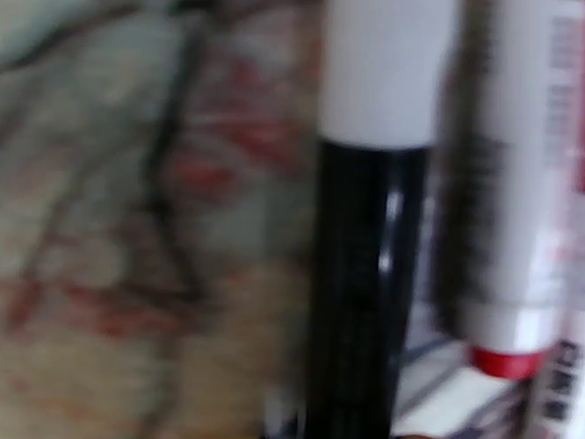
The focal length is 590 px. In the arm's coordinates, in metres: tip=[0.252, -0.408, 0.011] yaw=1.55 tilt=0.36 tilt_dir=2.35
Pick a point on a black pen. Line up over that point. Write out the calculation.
Black pen: at (357, 262)
Going straight down, the gripper lands at: (302, 437)
Error right in the image ≈ 0.005 m
Error up in the image ≈ 0.036 m
Image right, in the arm's axes = (cos(yaw), sin(yaw)) = (cos(1.55), sin(1.55)) = (0.021, 1.000)
Image up, in the arm's axes = (-sin(yaw), cos(yaw)) = (-1.000, 0.021)
Move = error right × image right + error up × image up = 0.005 × (0.021, 1.000) + 0.036 × (-1.000, 0.021) = (-0.036, 0.006) m
New position = tip + move = (0.252, -0.408) + (-0.036, 0.006) = (0.216, -0.402) m
Length of the move = √((-0.036)² + 0.006²) = 0.036 m
Lined up before moving (within 0.02 m)? 0.036 ≥ 0.02, so no
